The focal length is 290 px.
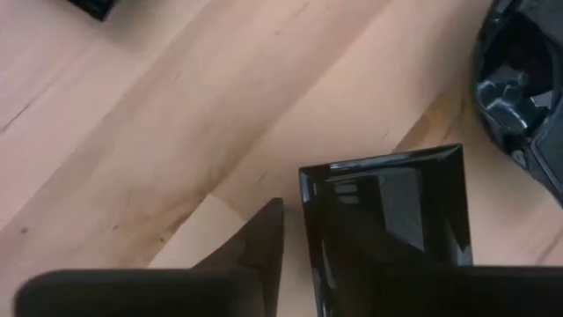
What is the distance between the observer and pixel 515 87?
0.104m

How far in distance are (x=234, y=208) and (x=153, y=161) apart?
34 millimetres

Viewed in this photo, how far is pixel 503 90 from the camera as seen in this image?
106 millimetres

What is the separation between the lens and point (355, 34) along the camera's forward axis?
0.114m

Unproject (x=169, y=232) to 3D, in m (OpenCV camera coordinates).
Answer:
(-0.041, 0.026, 0.106)

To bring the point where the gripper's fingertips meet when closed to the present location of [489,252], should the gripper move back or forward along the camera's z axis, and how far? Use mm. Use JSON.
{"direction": "forward", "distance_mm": 19}

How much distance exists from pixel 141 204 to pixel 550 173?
0.149 meters

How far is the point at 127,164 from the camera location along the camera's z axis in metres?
0.103

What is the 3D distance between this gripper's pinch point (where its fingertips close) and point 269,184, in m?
0.017

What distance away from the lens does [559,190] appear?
103mm

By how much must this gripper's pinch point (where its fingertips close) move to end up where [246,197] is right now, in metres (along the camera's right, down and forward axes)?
(-0.023, -0.005, 0.001)

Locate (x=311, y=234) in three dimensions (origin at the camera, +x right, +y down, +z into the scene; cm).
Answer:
(1.1, 2.5, 9.8)

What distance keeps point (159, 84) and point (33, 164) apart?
5.1 centimetres

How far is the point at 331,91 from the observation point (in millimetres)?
113

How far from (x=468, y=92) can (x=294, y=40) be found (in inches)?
3.09

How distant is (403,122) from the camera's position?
119mm

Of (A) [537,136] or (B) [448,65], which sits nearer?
(A) [537,136]

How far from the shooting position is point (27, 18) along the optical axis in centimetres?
9.6

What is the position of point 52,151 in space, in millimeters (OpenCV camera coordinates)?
(-79, -3, 99)

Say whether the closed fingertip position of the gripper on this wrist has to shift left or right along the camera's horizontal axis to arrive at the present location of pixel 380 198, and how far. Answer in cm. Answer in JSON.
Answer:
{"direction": "right", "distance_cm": 2.4}

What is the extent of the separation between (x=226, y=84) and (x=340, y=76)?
4.5 cm

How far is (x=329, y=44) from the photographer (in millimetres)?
112
